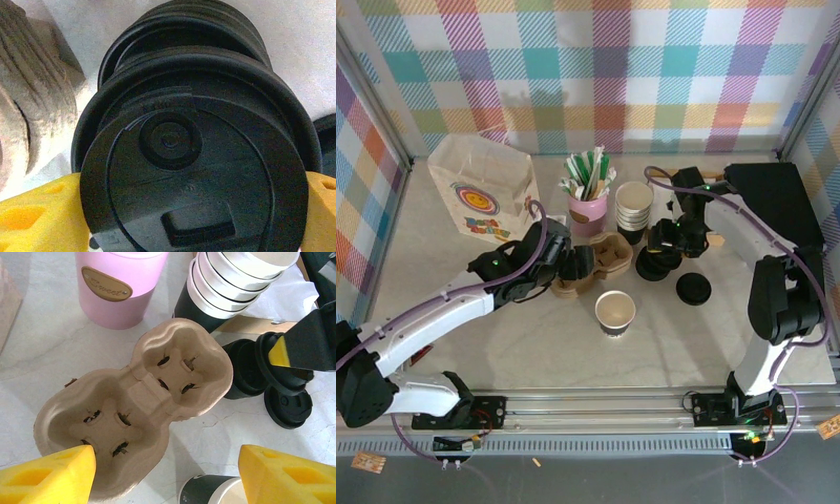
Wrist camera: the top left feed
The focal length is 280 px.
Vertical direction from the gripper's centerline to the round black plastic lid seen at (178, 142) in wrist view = up
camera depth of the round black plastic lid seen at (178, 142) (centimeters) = 8
